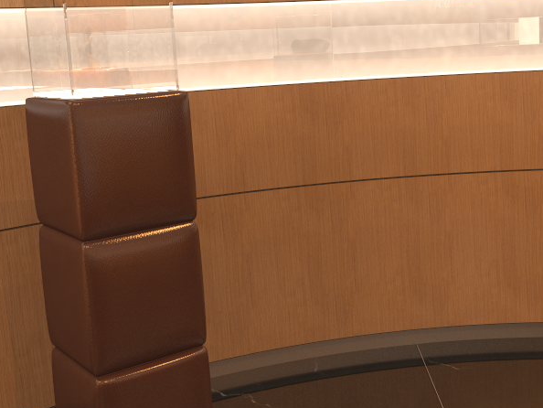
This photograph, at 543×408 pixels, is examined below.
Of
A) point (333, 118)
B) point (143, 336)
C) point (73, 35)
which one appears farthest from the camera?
point (333, 118)

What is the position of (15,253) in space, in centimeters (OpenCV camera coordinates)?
(-108, 21, 358)

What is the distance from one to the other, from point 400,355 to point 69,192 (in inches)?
84.8

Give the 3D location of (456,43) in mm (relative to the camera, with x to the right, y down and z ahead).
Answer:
(945, -819, 4045)

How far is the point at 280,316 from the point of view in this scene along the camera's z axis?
4199 millimetres

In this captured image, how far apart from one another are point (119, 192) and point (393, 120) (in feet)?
5.69

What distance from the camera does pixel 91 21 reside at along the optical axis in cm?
278

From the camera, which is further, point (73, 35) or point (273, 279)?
point (273, 279)

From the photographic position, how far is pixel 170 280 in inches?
119

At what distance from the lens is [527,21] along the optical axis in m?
3.99

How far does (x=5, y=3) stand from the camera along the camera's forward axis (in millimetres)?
3409

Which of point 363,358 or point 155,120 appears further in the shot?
point 363,358

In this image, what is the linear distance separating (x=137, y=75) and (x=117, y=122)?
193 mm

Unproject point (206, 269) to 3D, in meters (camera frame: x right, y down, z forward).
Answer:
(-0.32, 0.32, 4.03)

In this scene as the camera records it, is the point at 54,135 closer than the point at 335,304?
Yes

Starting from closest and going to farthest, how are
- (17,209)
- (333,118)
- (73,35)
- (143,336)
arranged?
(73,35), (143,336), (17,209), (333,118)

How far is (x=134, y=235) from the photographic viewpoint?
2.95 meters

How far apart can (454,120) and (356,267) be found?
92 cm

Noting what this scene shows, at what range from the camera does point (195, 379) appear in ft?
10.3

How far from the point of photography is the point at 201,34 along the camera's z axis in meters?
3.84

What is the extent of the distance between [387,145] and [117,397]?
190 centimetres

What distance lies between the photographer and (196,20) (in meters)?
3.82

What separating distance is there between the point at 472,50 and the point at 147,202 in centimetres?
199
